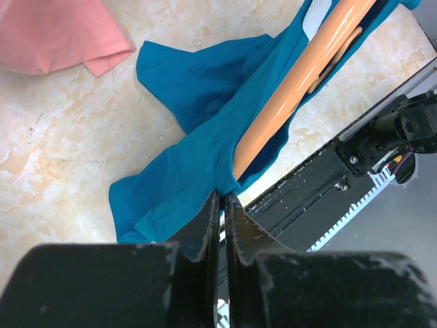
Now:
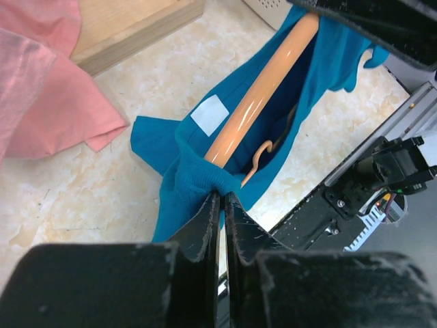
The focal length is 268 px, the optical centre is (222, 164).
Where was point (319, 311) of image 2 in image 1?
on the gripper
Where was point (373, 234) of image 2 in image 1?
[381, 194]
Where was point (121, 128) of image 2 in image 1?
[125, 52]
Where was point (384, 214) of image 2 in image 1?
[393, 176]
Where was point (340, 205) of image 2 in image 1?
[353, 161]
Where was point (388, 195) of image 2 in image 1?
[400, 157]
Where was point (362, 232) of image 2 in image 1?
[371, 191]
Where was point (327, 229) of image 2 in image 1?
[336, 184]
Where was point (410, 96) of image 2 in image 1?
[436, 55]
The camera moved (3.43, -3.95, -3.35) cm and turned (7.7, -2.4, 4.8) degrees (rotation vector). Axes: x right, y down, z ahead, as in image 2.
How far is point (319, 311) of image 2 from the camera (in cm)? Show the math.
In image 1: it moves with the camera, so can't triangulate
Estimated depth ≈ 3.0 cm
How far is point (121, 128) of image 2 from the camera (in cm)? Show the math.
In image 1: (125, 52)
Lens distortion: small
Without the rotation = (125, 52) rotated by (-7.7, 2.4, -4.8) degrees = (134, 101)
Disparity in y = 101 - 128 = -27 px
Pixels from centre = 101 - 164 = -63 px
Depth = (focal length × move down - pixels from centre × move ahead) / disparity = (268 × (-3.95) - (-63) × (-3.35)) / (-27) = (-1058.6 - 211.05) / (-27) = -1269.65 / (-27) = 47.0 cm
